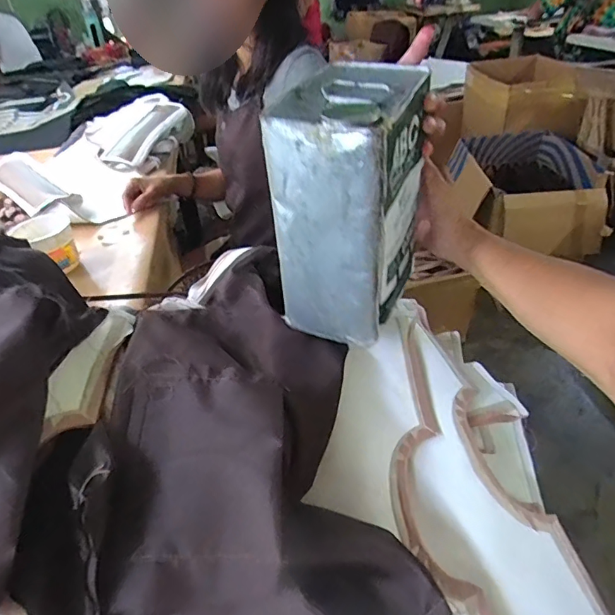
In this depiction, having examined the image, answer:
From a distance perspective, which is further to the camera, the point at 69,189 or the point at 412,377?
the point at 69,189

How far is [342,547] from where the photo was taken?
0.34 m

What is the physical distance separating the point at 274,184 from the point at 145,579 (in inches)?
12.17

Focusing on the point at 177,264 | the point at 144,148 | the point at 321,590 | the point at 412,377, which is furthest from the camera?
the point at 144,148

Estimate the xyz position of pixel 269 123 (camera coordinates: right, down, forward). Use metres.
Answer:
(-0.029, -0.143, 0.361)

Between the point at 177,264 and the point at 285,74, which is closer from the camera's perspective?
the point at 285,74

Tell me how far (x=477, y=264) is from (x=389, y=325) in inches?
4.90

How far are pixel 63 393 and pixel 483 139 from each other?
217.9cm

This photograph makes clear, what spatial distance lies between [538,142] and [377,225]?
2.25 m

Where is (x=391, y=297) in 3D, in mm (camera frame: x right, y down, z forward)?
(84, -10, 467)

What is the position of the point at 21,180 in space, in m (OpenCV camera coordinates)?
(-0.626, -0.277, 1.016)

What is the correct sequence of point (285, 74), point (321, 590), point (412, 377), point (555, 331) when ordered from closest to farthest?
point (321, 590) → point (555, 331) → point (412, 377) → point (285, 74)

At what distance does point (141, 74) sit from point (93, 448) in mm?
2324

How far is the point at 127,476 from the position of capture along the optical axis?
353 mm

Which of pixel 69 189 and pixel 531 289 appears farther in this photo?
pixel 69 189

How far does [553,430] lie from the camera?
4.604 ft

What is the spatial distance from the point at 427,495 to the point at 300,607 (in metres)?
0.17

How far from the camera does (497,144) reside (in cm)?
217.7

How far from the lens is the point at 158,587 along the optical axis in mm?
303

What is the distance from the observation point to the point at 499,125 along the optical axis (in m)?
2.53

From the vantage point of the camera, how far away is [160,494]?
0.34 metres

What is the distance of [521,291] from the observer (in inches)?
16.39

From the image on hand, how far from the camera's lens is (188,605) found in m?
0.30
